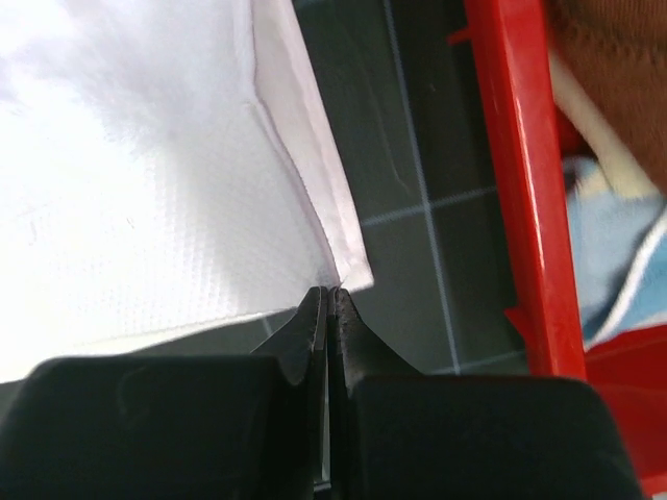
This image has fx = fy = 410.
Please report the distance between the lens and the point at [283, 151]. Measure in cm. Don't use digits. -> Twenty centimetres.
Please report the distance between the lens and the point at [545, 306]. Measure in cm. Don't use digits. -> Fifteen centimetres.
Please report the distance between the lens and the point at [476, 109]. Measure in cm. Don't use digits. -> Twenty centimetres.
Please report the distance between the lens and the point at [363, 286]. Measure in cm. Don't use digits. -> Twenty-three centimetres.
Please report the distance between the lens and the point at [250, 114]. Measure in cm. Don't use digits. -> Nineteen centimetres.
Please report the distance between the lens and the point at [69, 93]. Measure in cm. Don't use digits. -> Eighteen centimetres.
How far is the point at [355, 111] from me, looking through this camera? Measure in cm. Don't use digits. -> Twenty centimetres.
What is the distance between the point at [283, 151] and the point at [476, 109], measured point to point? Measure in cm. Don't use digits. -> Ten centimetres.
